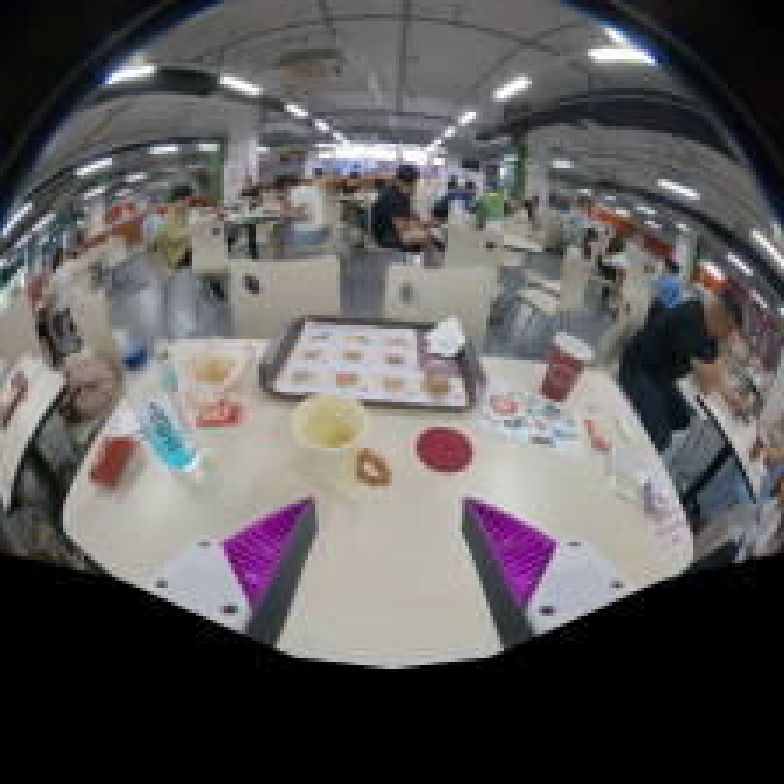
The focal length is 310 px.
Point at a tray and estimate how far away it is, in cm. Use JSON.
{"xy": [467, 365], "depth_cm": 60.6}
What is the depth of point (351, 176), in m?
3.689
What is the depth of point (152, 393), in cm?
28.2
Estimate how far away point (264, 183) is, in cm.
485.7
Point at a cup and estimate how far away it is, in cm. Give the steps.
Position in the image: (330, 432)
Edges: (325, 398), (348, 482)
Size in the image = sqrt((348 - 325)^2 + (482 - 398)^2) = 87 px
True size: about 11.3 cm
Distance = focal length * true size / size in the image = 310 * 11.3 / 87 = 40.3 cm
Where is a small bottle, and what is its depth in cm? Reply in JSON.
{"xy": [159, 411], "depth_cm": 29.8}
